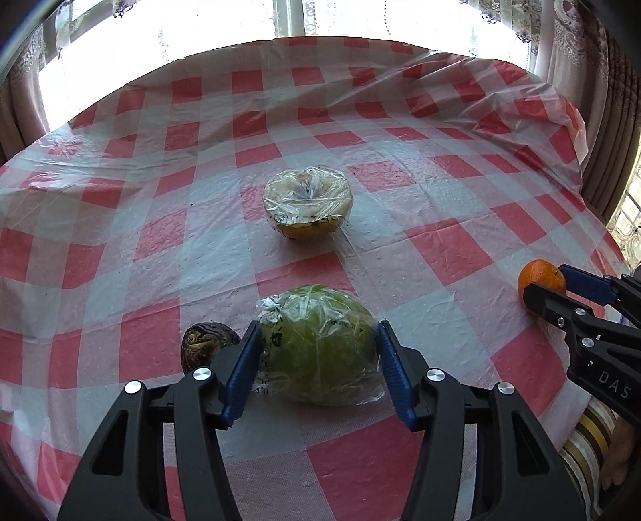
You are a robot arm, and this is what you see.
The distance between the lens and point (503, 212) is 7.9 in.
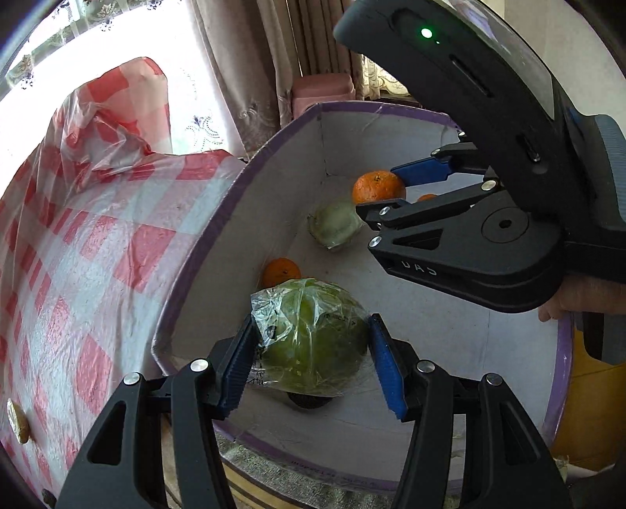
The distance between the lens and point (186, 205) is 7.1 in.
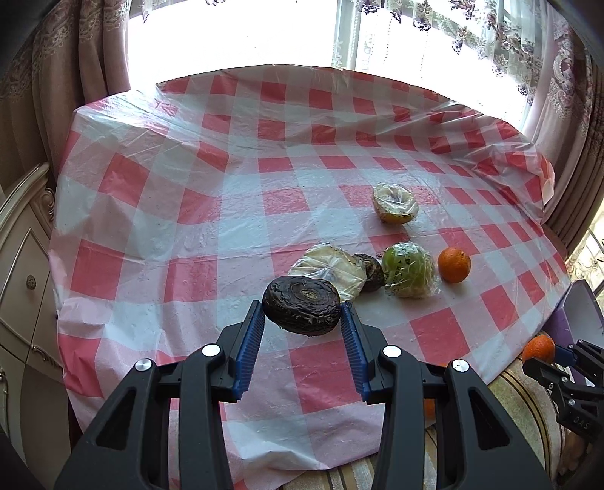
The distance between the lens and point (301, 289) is 4.7 in.
